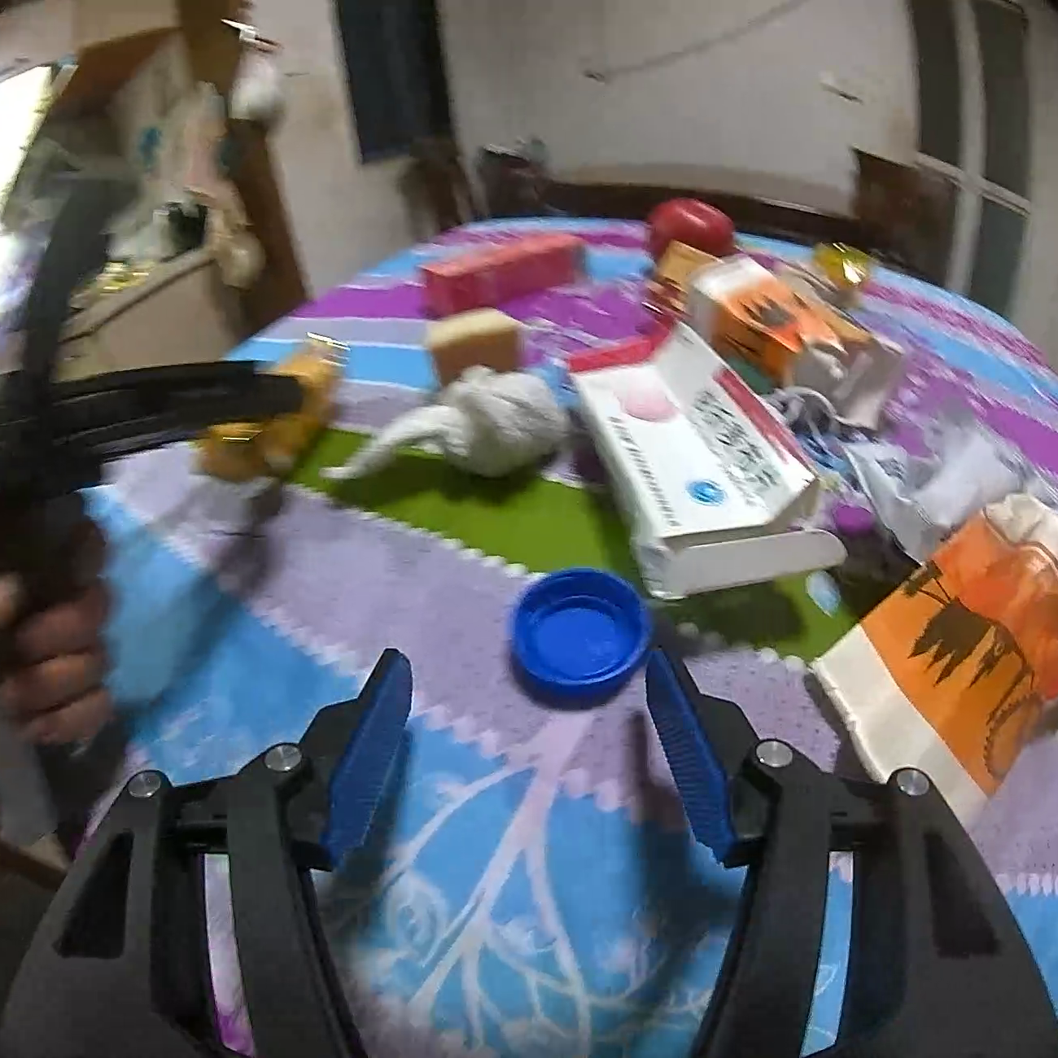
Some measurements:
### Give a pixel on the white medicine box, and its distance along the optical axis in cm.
x=706, y=464, 16.4 centimetres

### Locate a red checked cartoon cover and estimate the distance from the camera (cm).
This image doesn't seem to have a red checked cartoon cover in it.

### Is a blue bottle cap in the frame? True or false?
true

